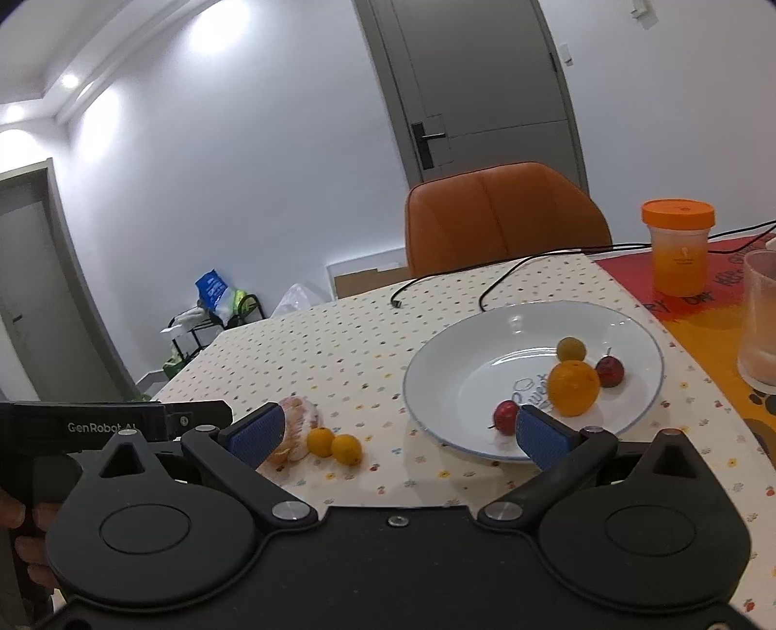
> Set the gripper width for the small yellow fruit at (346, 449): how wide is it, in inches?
0.9 inches
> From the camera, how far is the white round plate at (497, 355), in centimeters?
33.5 centimeters
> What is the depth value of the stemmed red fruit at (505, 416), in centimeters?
23.9 centimeters
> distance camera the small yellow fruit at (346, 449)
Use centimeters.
26.3 centimeters
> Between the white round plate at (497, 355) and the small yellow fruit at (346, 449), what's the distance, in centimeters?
16.5 centimeters
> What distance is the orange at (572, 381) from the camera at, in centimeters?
23.1 centimeters
